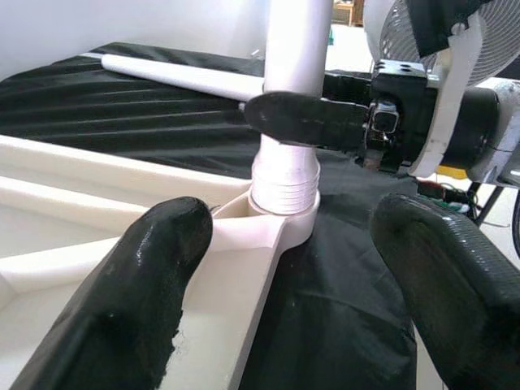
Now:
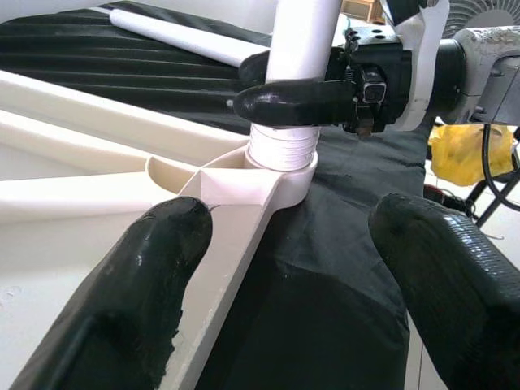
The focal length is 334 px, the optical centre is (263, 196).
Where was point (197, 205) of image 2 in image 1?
on the gripper
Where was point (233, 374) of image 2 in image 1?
out of view
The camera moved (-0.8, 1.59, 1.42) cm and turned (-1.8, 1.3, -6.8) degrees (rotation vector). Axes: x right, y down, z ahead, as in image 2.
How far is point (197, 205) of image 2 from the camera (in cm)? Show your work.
Same point in image 1: it moves with the camera, so can't triangulate
Depth ≈ 9.3 cm
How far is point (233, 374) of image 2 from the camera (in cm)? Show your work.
Same point in image 1: out of view, so can't triangulate
Depth ≈ 16.8 cm
